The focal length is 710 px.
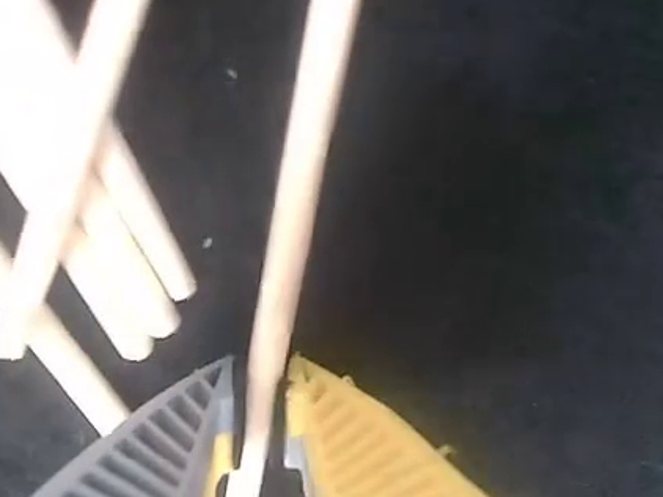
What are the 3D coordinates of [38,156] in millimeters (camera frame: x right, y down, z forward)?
(-46, -15, 113)

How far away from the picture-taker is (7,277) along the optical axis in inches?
4.79

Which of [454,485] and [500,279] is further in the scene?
[500,279]

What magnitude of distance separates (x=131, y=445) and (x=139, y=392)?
0.096 ft

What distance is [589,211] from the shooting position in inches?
4.62

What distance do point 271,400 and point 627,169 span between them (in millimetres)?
70

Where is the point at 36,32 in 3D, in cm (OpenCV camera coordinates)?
(-4.4, -3.2, 10.7)

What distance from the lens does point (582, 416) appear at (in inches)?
5.23

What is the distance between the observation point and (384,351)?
12.8 cm

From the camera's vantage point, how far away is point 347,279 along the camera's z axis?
0.401ft

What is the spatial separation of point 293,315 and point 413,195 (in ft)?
0.094

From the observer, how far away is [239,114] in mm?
112

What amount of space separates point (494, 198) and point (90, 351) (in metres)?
0.075

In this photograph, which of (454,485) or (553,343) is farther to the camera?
(553,343)

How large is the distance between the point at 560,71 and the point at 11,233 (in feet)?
0.299

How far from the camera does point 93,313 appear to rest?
0.124 metres

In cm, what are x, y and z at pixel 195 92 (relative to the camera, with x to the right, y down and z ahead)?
(-2.1, -2.4, 11.1)

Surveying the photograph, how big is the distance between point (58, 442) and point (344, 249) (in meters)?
0.067

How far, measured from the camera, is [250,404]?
123 mm

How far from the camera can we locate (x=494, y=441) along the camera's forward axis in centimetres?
13.5
